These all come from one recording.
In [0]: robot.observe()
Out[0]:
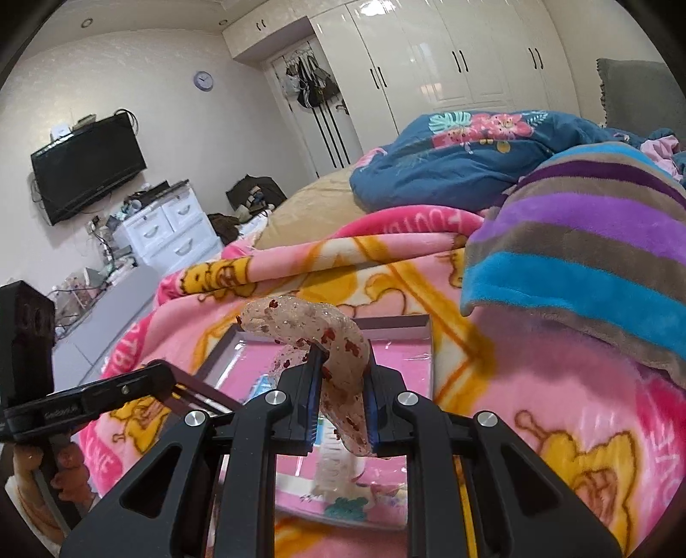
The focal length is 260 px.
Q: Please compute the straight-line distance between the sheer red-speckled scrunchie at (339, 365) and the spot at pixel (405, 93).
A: Approximately 2.613 meters.
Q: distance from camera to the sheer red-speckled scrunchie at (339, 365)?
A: Approximately 0.107 meters.
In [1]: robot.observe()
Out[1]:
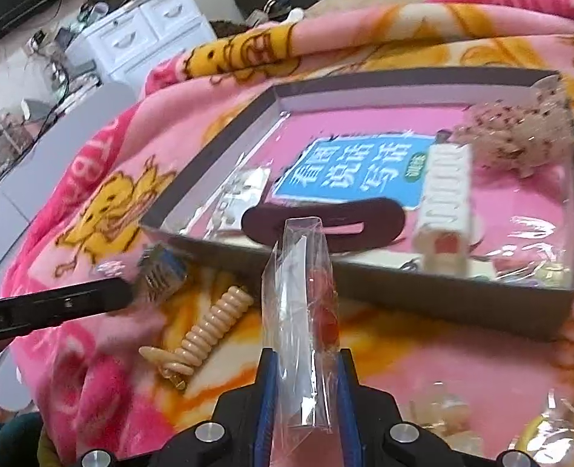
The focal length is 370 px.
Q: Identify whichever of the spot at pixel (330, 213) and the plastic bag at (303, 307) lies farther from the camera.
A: The spot at pixel (330, 213).
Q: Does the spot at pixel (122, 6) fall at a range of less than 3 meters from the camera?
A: Yes.
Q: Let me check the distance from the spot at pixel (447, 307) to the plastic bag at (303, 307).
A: Approximately 0.082 meters.
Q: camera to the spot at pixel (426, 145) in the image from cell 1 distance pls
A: Approximately 0.269 meters.
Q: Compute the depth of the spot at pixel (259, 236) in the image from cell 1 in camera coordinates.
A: Approximately 0.254 meters.
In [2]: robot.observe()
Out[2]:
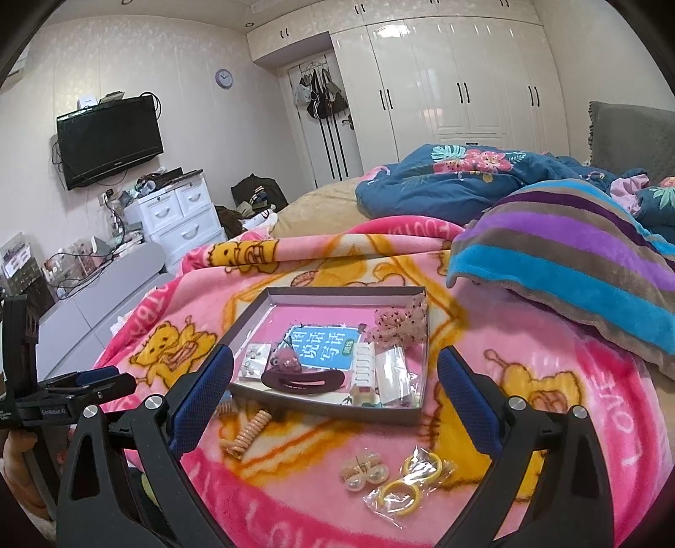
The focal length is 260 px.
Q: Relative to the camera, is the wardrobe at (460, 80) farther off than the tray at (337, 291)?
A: Yes.
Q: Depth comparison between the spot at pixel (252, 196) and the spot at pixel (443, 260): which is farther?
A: The spot at pixel (252, 196).
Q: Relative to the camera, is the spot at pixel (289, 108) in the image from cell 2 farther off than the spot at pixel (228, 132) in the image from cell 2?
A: Yes.
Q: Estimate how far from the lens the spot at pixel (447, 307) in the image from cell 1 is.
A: Approximately 0.161 meters.
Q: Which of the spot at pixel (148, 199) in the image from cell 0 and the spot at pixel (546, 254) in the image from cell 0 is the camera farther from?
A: The spot at pixel (148, 199) in the image from cell 0.
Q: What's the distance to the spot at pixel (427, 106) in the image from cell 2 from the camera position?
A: Approximately 2.038 meters.
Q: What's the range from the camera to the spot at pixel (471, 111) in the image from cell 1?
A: Approximately 0.270 meters.
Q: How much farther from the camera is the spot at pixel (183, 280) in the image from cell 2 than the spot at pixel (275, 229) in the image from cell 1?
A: 0.323 meters.
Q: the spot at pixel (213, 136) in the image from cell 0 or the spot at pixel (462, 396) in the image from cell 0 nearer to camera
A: The spot at pixel (462, 396) in the image from cell 0.
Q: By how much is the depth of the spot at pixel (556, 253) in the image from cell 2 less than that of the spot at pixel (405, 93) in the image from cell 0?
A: 1.678 meters.
